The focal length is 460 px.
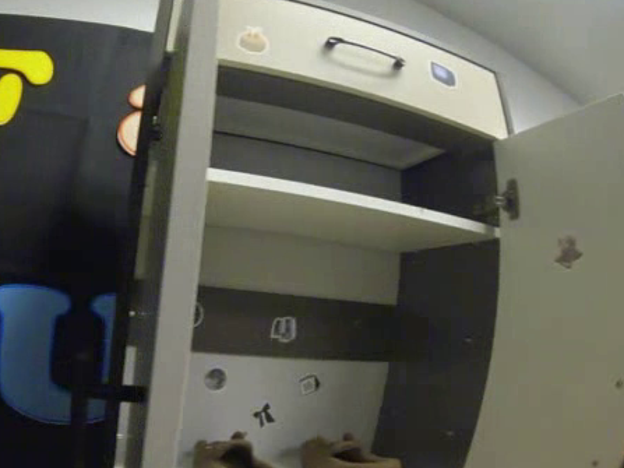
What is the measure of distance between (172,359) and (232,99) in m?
0.54

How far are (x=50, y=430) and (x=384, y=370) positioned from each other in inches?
28.20

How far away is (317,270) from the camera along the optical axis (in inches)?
31.37

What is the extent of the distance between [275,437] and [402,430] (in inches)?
9.23

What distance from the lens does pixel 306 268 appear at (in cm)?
78.8

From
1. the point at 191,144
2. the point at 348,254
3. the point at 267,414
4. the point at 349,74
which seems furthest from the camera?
the point at 348,254

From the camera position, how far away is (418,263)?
0.82 meters

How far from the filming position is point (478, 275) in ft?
2.21

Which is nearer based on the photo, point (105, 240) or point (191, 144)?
point (191, 144)

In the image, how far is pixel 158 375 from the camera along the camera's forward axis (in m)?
0.17

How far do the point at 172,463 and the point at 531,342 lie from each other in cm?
51.6

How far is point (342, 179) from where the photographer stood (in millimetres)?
847

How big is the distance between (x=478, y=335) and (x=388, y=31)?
53.6 centimetres

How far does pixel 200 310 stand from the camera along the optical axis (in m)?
0.69

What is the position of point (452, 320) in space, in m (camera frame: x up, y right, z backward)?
(-0.148, 0.239, -0.702)

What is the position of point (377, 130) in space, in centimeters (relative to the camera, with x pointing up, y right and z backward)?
(19.0, 11.6, -71.7)

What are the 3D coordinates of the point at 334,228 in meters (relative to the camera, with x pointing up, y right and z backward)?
(0.010, 0.036, -0.708)

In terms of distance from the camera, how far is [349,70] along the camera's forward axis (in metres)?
0.59

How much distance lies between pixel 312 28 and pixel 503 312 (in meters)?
0.52

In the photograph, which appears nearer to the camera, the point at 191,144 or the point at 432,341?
the point at 191,144

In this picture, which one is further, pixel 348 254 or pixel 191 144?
pixel 348 254

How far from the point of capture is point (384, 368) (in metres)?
0.83

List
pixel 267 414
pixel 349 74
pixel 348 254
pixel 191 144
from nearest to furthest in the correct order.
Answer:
pixel 191 144 < pixel 349 74 < pixel 267 414 < pixel 348 254
